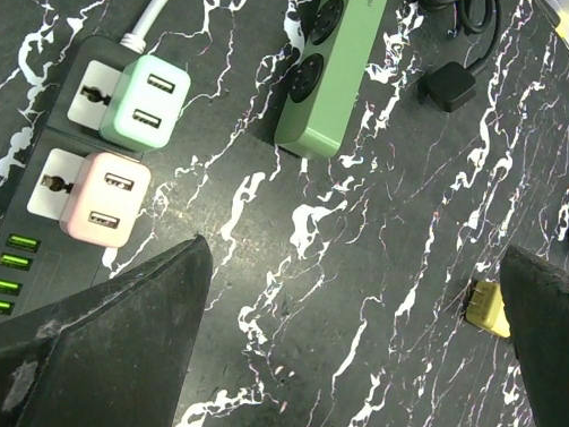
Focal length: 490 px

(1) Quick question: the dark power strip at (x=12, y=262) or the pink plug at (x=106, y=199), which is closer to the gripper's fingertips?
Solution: the pink plug
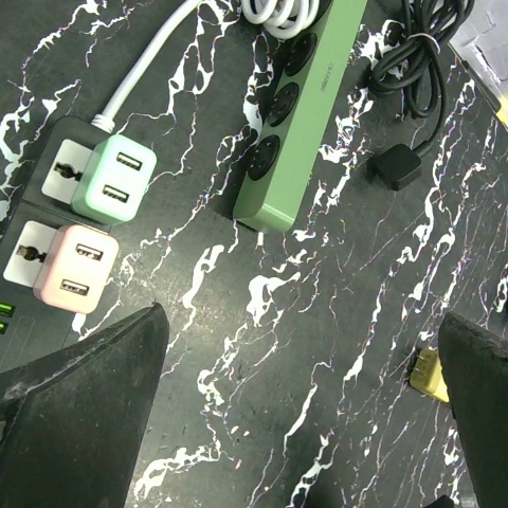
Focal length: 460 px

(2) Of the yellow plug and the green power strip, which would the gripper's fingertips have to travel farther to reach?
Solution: the yellow plug
